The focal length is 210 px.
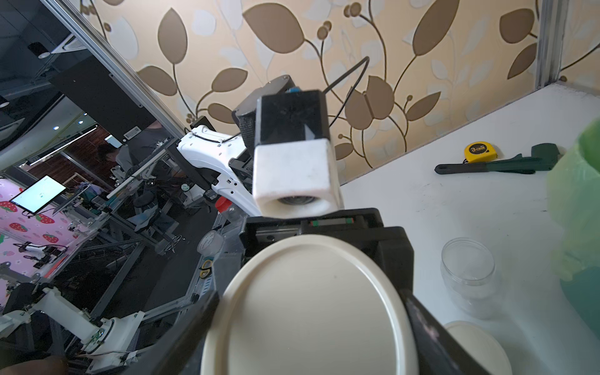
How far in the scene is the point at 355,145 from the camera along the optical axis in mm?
739

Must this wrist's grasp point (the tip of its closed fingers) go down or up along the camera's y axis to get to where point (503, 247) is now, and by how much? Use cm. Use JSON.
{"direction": "down", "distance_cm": 6.0}

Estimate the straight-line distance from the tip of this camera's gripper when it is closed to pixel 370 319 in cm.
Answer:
2.8

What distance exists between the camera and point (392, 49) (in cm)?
57.6

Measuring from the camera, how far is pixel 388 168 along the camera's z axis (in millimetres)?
678

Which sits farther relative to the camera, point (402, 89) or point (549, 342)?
point (402, 89)

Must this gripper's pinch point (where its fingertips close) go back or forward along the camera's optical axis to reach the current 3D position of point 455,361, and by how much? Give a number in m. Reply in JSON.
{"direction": "back", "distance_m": 0.035}

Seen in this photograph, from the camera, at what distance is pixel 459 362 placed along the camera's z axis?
5.9 cm

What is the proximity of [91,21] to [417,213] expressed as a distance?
952 millimetres

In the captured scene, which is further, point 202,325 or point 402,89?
point 402,89

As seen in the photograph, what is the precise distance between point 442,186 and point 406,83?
304 mm

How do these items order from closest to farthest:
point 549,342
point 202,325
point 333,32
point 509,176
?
1. point 202,325
2. point 549,342
3. point 509,176
4. point 333,32

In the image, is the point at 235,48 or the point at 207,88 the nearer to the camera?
the point at 235,48

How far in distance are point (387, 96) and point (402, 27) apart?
16.3cm

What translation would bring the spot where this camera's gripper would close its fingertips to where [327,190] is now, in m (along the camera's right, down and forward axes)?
(0.008, -0.048, -0.011)

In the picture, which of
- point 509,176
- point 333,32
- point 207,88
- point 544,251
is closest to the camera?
point 544,251

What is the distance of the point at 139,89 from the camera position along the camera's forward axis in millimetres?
619

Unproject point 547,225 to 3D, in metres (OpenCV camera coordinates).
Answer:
(0.434, 0.070, 0.374)

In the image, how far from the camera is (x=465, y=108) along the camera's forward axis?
26.33 inches

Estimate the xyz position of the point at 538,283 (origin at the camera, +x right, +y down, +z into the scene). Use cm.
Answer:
(37.2, 14.9, 33.4)

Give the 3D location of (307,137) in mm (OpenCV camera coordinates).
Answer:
(1, -19, 93)

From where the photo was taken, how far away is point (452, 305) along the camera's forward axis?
1.228 ft

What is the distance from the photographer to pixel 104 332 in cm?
81.9

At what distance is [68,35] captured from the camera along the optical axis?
56.4cm

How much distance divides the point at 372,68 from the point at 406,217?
39.9cm

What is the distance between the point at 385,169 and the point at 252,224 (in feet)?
1.993

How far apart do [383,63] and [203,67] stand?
516 mm
